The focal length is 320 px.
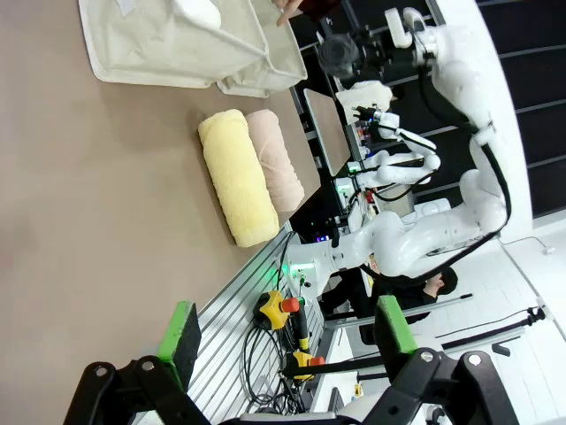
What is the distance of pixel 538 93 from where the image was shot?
11.546ft

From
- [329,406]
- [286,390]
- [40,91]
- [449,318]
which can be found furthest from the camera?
[449,318]

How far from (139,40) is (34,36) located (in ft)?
0.41

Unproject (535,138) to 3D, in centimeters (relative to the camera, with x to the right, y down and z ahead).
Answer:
(393.0, -122.5, 376.4)

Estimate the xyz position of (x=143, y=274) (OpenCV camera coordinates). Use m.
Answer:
(-0.152, 0.063, 0.327)

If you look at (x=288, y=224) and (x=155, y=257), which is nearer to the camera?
(x=155, y=257)

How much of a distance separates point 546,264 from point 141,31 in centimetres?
487.4

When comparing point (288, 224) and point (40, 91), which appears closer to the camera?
point (40, 91)

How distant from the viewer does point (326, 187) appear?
195.9 cm

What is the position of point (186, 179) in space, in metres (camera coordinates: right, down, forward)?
(-0.137, -0.054, 0.442)

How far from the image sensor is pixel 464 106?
1.850ft

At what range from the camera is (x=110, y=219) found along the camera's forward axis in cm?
30.3

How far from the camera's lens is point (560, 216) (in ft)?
12.86

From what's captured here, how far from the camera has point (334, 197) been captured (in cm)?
196.0

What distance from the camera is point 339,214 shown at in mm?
1992

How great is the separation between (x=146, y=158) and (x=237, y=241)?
0.655 feet

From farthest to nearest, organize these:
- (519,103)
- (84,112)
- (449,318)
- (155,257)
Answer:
1. (519,103)
2. (449,318)
3. (155,257)
4. (84,112)

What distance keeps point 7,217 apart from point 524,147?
551.0 cm

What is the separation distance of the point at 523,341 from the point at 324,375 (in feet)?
9.67

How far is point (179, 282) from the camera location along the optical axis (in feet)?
1.24

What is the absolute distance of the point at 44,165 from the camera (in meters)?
0.24

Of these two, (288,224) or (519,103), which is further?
(519,103)

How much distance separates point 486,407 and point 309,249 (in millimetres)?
981
